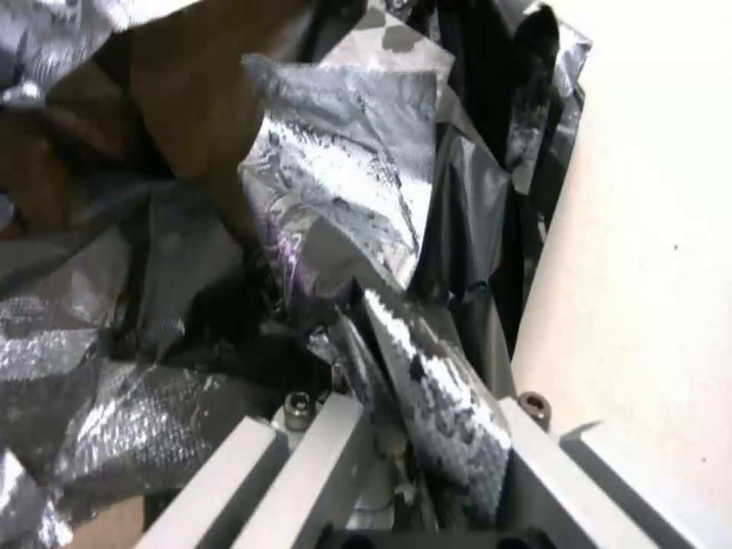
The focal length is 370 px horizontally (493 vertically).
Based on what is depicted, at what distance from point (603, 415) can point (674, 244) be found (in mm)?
157

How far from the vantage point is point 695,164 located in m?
0.303

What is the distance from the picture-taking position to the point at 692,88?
11.39 inches

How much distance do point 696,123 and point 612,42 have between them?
0.272 feet

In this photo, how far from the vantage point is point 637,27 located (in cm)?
29.3

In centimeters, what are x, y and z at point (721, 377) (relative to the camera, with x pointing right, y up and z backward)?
(33.6, -7.1, -34.2)

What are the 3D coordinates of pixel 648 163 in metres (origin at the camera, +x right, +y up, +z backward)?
(0.248, 0.074, -0.318)

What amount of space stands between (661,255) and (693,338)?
0.069 metres

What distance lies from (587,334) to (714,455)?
0.484 feet

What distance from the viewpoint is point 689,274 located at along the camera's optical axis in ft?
1.079

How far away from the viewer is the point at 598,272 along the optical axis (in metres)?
0.363

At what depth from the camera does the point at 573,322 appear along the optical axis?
389 millimetres

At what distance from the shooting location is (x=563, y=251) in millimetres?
371

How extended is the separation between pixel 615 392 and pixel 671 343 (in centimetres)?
6.5

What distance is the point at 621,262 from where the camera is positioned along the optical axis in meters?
0.351

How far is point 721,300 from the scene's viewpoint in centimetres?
32.4

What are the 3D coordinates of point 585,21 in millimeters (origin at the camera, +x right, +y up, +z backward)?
(186, 160, -306)

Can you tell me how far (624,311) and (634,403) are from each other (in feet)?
0.272
